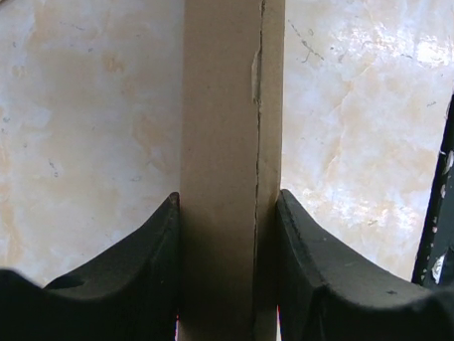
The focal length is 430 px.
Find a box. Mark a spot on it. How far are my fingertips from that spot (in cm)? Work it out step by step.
Where the fingertips would meet: pixel (231, 201), depth ≈ 14.9 cm
Box: pixel (230, 85), depth ≈ 11.9 cm
Ahead = object depth − fingertip depth = 11.9 − 14.9 = -3.0 cm
Right of the fingertips ≈ 0.0 cm
Down from the fingertips ≈ -3.6 cm
Total distance = √(ahead² + right² + down²) = √((-3.0)² + 0.0² + (-3.6)²) = 4.7 cm
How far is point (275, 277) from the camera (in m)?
0.124
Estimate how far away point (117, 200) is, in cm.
26.2
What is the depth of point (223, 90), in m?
0.120
